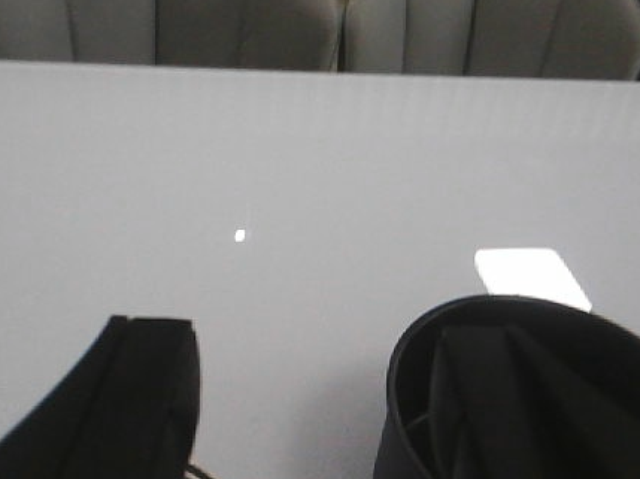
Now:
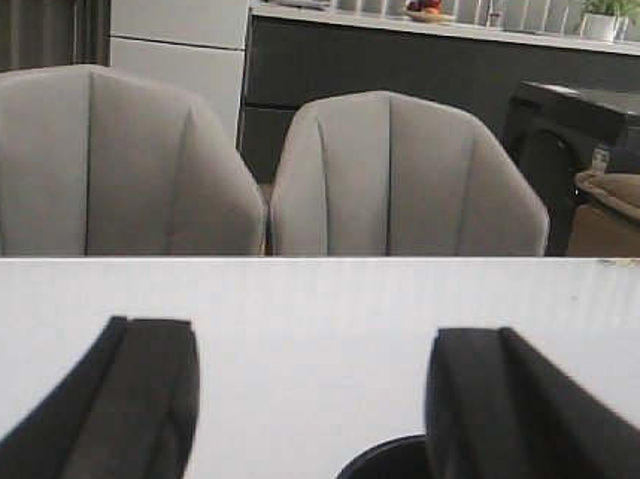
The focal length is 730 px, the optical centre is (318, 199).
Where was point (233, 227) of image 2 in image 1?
[306, 31]
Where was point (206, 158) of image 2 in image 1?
out of view
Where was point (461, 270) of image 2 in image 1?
[547, 92]
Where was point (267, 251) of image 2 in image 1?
[341, 58]
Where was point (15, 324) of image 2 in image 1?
[89, 133]
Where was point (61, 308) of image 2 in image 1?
[133, 117]
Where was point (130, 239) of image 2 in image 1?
[200, 39]
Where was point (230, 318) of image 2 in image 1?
[301, 137]
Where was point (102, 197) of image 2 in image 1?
out of view
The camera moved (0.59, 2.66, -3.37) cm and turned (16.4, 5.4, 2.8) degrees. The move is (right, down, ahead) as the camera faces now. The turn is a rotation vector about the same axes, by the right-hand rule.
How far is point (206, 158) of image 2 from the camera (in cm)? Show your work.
Same point in image 1: out of view, so can't triangulate
Estimated depth ≈ 111.8 cm
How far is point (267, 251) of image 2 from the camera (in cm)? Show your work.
Same point in image 1: (341, 58)
Lens distortion: small
Without the rotation = (341, 58) rotated by (-16.4, -5.4, -2.8) degrees = (270, 270)
Parallax in y = 270 - 251 = 19 px
Pixels from centre = 270 - 199 = 71 px
Depth = (focal length · move down - pixels from centre · move ahead) / parallax = (730 · 2.66 - 71 · (-3.37)) / 19 = (1941.8 - (-239.27)) / 19 = 2181.07 / 19 = 114.8 cm
